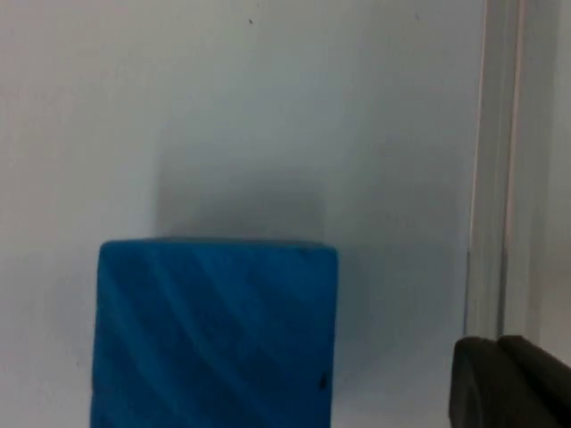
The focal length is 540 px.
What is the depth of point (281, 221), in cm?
16.0
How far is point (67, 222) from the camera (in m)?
0.162
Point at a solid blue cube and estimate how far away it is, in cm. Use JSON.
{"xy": [215, 330], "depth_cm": 10.9}
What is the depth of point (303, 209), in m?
0.160
